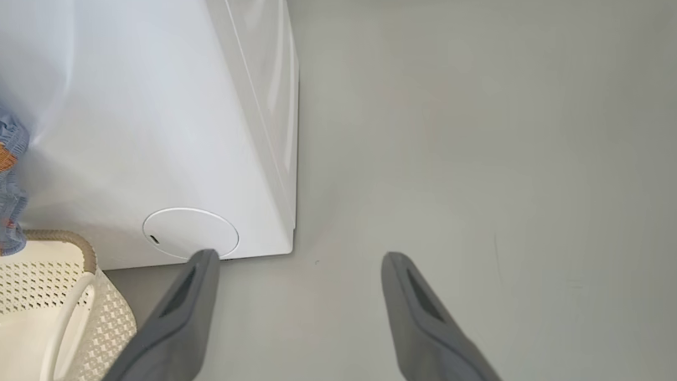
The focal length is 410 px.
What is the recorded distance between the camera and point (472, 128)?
612mm

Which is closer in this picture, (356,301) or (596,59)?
(356,301)

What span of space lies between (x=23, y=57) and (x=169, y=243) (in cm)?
23.7

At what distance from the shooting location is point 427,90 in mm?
683

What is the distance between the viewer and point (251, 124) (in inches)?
13.65

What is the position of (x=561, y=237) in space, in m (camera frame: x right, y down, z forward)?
(0.245, 0.052, 0.483)

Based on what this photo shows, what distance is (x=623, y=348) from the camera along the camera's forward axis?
400 mm

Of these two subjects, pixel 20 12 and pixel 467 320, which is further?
pixel 467 320

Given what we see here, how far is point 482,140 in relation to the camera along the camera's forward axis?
1.949 feet

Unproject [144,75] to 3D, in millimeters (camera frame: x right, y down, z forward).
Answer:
(-142, -85, 287)

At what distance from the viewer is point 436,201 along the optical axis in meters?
0.534

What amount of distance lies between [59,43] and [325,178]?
36.8 centimetres

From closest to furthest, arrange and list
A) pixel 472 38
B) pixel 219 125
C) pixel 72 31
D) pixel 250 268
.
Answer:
pixel 72 31, pixel 219 125, pixel 250 268, pixel 472 38

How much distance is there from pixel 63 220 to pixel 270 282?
240 mm

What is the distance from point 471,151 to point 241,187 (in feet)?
1.108

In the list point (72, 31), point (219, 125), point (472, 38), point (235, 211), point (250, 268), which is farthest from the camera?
point (472, 38)

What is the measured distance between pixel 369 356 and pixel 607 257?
0.272 m

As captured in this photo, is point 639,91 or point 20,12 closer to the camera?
point 20,12

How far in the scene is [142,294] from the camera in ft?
1.598

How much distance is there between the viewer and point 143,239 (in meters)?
0.441

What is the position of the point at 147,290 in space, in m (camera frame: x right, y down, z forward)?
(-0.240, 0.127, 0.489)

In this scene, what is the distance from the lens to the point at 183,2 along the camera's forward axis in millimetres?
251

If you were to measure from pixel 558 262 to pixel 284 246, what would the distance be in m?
0.294
